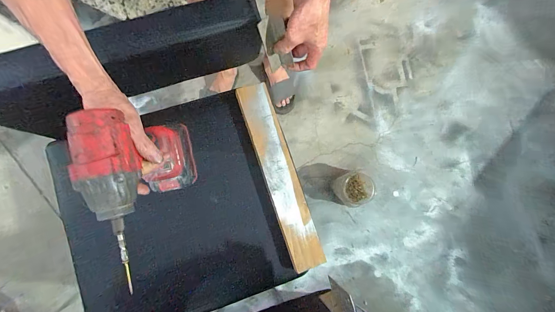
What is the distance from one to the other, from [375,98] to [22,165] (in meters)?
1.537

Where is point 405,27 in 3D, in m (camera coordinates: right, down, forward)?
(0.588, -0.588, 1.234)

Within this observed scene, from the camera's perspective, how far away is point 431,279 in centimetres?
107.9

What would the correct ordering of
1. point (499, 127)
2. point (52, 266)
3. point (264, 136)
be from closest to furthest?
point (264, 136) → point (52, 266) → point (499, 127)

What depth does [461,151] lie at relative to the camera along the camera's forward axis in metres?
1.148

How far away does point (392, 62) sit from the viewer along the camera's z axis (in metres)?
1.200

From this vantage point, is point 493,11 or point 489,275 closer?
point 489,275

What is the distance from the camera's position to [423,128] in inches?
46.16

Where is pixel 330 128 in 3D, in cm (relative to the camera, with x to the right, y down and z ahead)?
(22.6, -11.6, 115.0)

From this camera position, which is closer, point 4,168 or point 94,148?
point 94,148

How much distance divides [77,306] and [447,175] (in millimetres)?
1547

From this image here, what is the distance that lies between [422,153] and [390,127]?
0.174 meters

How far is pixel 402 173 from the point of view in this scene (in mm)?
1118

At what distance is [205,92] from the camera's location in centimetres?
119.1

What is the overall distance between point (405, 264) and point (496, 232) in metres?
0.385

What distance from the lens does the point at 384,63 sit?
1199mm

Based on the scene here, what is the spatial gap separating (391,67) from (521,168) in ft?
2.226

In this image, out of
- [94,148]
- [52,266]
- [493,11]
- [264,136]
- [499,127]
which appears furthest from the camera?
[493,11]

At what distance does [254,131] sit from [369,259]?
2.572 feet

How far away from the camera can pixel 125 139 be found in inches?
12.35

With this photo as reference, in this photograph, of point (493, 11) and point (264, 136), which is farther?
point (493, 11)

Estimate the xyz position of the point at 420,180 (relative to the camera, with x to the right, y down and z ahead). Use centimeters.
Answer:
(59.2, 10.0, 111.2)

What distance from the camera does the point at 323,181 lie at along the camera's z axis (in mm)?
1111
